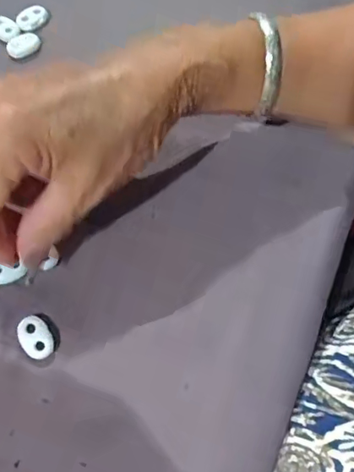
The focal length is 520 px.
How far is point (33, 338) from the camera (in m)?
0.26
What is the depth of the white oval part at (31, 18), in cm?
35.4
